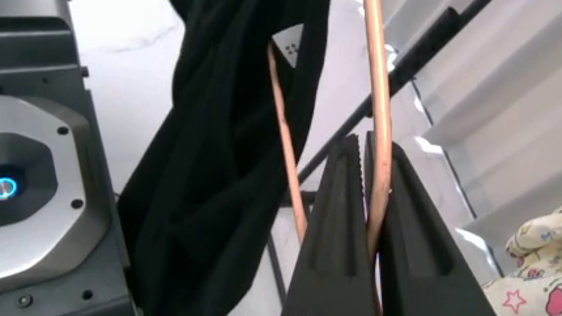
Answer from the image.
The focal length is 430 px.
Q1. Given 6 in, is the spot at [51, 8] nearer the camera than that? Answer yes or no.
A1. no

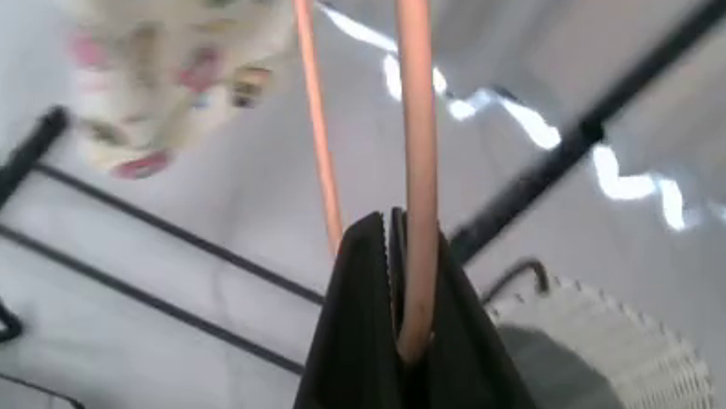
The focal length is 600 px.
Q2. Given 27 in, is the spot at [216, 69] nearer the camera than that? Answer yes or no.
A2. yes

